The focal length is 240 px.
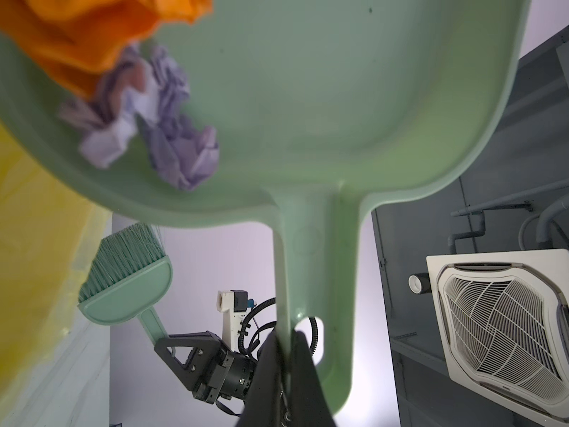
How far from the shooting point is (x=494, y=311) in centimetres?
155.9

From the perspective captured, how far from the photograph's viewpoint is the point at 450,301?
6.202ft

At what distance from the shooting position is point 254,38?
0.241 feet

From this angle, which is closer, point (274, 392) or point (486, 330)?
point (274, 392)

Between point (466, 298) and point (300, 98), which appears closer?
point (300, 98)

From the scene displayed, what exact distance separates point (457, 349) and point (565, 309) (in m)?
0.840

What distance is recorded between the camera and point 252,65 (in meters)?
0.076

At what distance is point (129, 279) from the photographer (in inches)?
13.90

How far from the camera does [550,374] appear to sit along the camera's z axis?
1286 millimetres

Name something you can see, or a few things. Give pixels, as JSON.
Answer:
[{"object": "orange wad", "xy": [80, 44]}]

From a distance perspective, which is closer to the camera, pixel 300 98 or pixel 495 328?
pixel 300 98

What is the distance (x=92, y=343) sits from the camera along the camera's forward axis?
601 mm

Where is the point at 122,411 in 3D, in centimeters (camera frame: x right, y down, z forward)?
(-48.4, 55.4, 73.4)

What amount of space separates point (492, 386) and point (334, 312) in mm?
2299

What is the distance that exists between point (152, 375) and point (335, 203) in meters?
0.938

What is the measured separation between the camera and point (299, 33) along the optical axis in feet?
0.254

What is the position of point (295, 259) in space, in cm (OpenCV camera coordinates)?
(0.4, 1.4, 8.1)

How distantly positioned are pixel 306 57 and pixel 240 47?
22 millimetres
